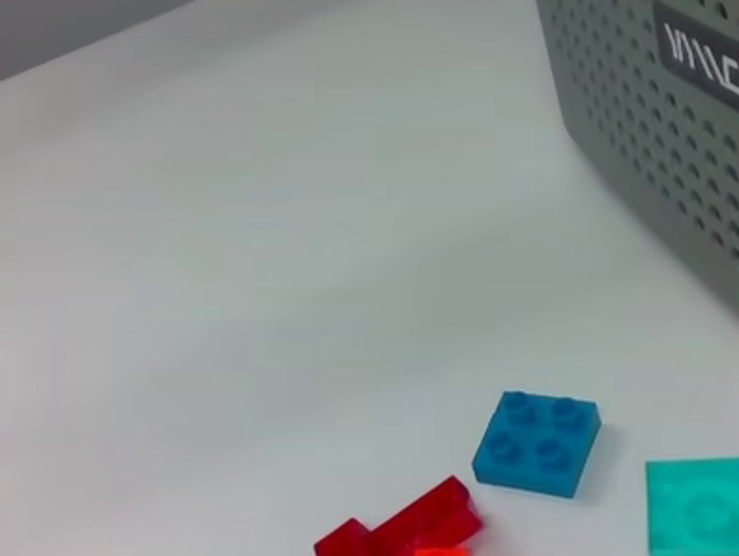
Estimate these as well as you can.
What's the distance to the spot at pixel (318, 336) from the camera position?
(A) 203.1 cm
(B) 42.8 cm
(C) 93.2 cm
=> B
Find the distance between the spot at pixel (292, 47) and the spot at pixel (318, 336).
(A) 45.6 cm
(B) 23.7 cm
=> B
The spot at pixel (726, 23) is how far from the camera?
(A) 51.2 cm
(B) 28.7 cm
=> B
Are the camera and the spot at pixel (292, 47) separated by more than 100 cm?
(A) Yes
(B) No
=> B
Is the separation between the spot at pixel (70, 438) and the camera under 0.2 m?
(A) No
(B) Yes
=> A
